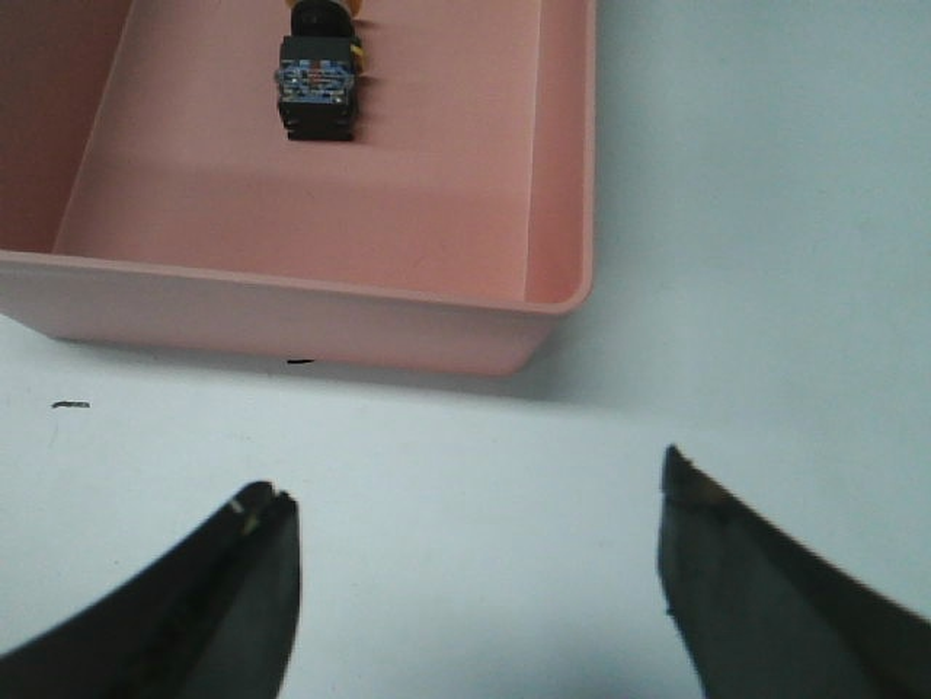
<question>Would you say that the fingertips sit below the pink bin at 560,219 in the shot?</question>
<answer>Yes</answer>
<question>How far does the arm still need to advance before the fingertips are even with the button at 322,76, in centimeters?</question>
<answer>26.4 centimeters</answer>
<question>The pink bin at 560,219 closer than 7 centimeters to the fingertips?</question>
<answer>No</answer>
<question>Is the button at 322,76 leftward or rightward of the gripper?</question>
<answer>Left</answer>
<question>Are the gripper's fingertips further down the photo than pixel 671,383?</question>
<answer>Yes</answer>
